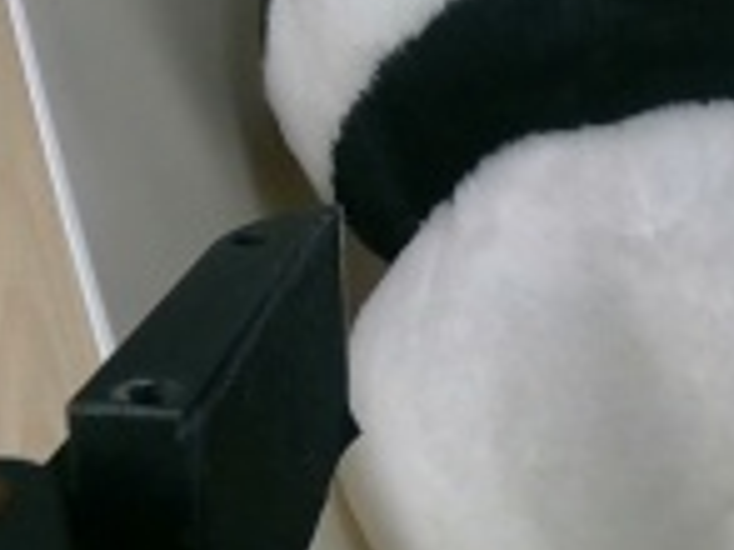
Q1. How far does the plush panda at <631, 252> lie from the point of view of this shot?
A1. ~171 millimeters

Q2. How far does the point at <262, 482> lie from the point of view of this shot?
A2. ~82 millimeters

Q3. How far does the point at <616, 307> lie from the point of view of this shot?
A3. ~170 millimeters

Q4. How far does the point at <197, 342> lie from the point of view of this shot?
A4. ~80 millimeters

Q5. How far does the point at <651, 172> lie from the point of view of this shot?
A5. ~174 millimeters

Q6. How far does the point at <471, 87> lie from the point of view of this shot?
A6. ~198 millimeters

